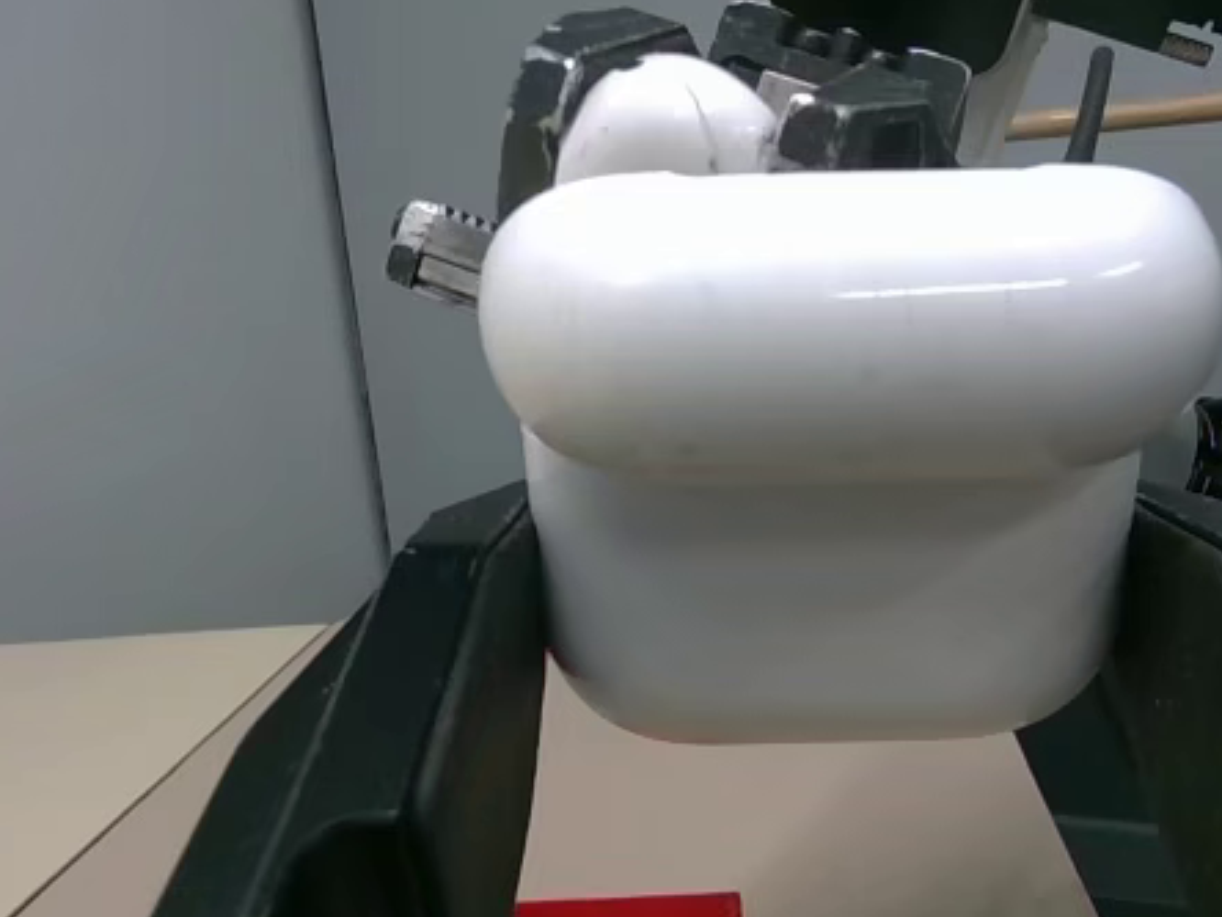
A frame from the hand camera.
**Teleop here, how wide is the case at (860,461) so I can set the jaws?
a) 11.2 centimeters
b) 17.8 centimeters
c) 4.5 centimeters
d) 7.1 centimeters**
c

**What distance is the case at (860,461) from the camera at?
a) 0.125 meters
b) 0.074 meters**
b

